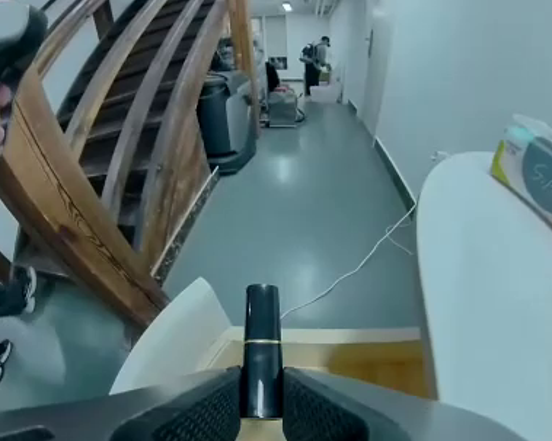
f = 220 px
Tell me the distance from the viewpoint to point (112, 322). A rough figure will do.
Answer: 803 mm
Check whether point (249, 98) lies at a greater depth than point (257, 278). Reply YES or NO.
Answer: YES
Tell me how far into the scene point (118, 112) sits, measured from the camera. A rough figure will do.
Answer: 1165 mm
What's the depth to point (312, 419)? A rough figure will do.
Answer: 65 mm
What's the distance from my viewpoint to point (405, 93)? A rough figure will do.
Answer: 1398 mm
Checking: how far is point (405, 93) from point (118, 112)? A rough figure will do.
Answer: 1874 mm
